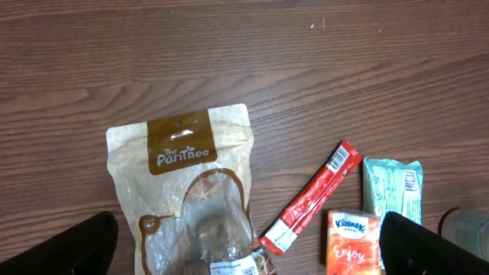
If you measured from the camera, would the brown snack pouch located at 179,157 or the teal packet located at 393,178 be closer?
brown snack pouch
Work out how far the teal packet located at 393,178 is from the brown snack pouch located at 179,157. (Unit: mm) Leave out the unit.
251
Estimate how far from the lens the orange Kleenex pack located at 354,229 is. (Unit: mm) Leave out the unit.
267
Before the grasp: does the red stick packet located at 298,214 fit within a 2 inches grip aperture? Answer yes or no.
yes
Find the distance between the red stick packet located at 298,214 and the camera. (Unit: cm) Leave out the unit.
28.6
